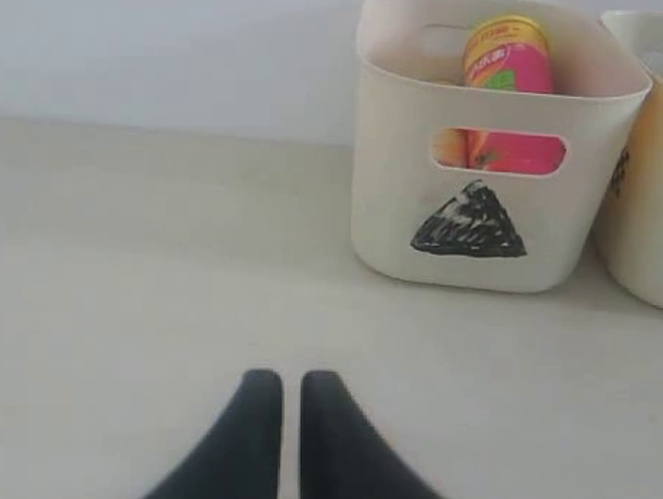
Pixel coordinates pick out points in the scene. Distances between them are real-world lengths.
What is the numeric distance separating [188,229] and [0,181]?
6.73 inches

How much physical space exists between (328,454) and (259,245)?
43.8cm

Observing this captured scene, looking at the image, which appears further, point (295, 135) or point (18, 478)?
point (295, 135)

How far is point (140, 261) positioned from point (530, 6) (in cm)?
37.5

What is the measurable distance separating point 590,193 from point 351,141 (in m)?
0.287

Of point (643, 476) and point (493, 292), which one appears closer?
point (643, 476)

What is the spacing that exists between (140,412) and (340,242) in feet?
0.707

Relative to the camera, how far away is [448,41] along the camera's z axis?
0.626m

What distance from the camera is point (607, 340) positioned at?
456 mm

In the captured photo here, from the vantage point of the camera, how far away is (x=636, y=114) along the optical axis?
0.424m

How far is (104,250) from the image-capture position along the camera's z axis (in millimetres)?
496

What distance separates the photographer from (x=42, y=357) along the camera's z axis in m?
0.397

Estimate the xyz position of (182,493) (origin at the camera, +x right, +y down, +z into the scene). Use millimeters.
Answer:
(-16, 26, 75)

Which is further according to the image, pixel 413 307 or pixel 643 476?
pixel 413 307

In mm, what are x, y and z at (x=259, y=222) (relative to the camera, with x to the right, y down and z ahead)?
(-56, -21, 549)

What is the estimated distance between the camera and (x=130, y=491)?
0.326m

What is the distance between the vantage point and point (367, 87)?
0.432 meters

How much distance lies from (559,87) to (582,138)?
0.174 m

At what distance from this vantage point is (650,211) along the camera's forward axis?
46.1 cm

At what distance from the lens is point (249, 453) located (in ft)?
0.278

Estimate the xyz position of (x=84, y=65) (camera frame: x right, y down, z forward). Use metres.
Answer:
(-0.230, -0.171, 0.658)

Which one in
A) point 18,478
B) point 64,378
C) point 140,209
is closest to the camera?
point 18,478

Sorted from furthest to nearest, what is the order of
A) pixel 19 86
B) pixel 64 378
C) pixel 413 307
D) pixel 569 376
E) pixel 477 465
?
pixel 19 86
pixel 413 307
pixel 569 376
pixel 64 378
pixel 477 465
